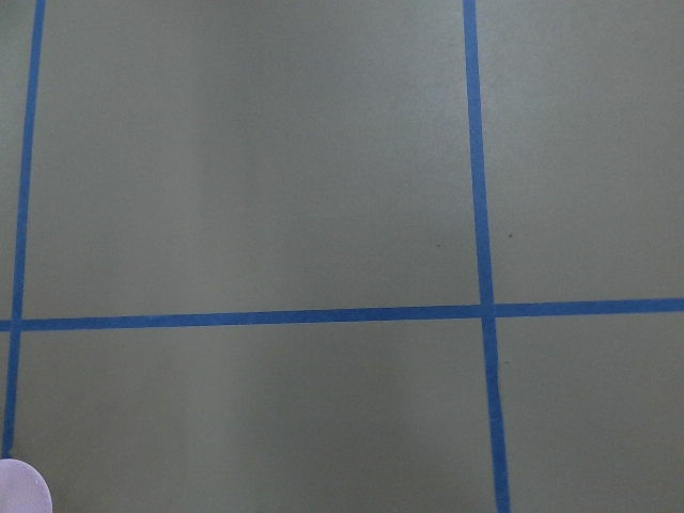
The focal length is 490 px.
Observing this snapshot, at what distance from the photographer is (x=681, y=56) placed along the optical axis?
380 millimetres

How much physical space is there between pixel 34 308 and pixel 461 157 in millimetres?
382

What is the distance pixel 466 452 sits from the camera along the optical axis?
36.0 centimetres

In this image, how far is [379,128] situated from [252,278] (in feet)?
0.527

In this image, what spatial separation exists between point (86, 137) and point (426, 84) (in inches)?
11.96

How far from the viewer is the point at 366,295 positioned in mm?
387

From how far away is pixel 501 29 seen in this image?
1.322ft

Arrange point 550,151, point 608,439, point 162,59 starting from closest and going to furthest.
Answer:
point 608,439 < point 550,151 < point 162,59

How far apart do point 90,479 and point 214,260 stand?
20.1cm

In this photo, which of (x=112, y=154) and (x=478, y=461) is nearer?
(x=478, y=461)

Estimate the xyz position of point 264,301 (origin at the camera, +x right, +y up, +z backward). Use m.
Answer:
(-0.063, -0.038, -0.397)

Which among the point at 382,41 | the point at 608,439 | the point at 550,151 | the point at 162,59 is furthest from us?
the point at 162,59

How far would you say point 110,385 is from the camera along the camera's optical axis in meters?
0.404

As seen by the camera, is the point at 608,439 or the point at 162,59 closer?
the point at 608,439

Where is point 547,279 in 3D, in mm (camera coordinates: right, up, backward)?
(154, -19, -370)

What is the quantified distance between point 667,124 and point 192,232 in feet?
1.259

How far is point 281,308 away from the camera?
395mm

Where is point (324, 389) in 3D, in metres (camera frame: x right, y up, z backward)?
(-0.014, -0.104, -0.380)

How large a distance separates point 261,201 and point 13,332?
244 millimetres

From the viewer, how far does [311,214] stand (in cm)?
40.2

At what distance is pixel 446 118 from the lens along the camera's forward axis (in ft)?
1.308

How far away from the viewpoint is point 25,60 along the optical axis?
18.23 inches

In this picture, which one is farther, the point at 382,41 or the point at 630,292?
the point at 382,41
